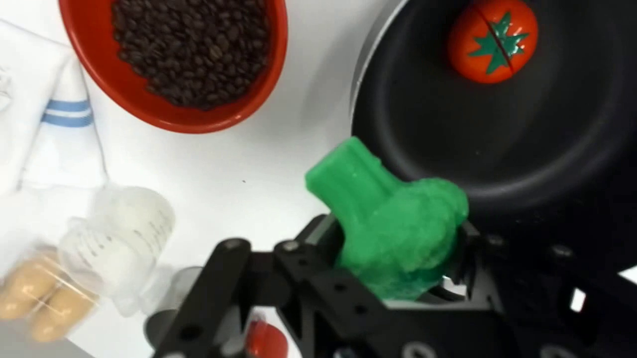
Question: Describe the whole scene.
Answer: A black gripper holds a green toy shaped like broccoli above a white surface, next to a black pan with a toy tomato in it. A red-orange bowl of dark brown coffee beans sits at the top. On the left are a white cloth with blue stripes and some brown egg-shaped items in clear plastic.

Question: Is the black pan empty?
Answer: No, there is a red toy tomato with a green leaf shape on it in the pan.

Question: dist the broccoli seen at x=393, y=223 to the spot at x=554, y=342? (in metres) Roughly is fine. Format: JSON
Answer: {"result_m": 0.06}

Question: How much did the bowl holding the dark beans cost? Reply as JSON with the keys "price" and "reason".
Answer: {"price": null, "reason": "The photo doesn't show what the bowl cost."}

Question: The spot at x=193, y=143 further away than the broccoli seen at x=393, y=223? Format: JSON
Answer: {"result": true}

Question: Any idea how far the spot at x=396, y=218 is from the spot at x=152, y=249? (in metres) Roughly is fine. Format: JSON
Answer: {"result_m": 0.29}

